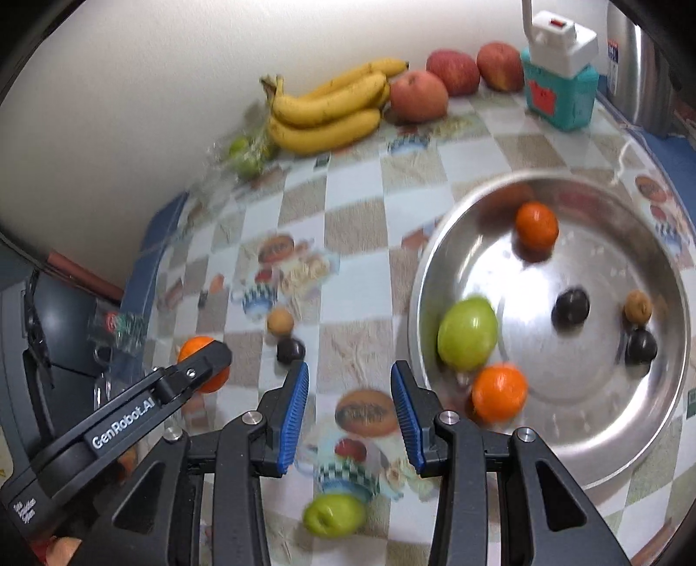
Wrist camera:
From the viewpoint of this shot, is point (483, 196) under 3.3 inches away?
No
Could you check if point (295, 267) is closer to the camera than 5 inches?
No
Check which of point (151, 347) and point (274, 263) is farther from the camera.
Point (151, 347)
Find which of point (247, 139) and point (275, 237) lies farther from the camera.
Point (247, 139)
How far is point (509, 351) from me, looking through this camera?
6.2 inches
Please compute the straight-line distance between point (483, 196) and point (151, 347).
19.9 inches
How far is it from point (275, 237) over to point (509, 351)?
10.4 inches
